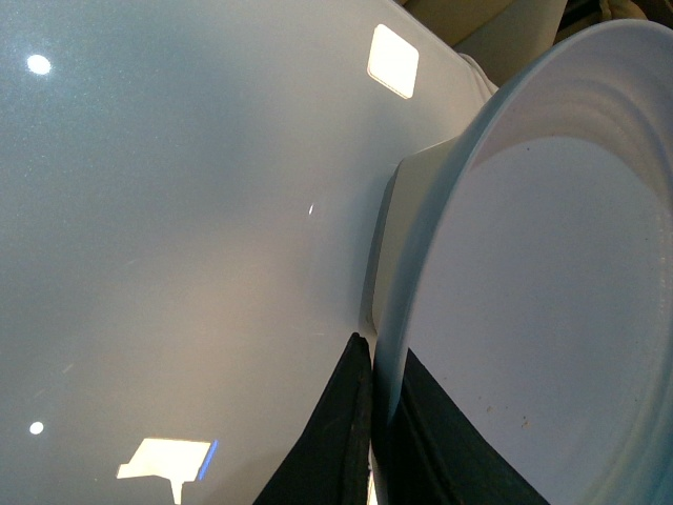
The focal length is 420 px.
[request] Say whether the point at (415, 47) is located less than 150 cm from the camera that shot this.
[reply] yes
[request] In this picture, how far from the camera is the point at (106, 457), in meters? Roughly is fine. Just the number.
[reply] 0.33
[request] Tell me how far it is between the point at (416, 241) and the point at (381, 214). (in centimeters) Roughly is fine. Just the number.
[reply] 45
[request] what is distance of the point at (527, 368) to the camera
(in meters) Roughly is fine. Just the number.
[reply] 0.15
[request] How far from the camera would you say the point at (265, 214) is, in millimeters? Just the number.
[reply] 440
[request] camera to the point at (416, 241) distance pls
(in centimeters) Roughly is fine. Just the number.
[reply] 9
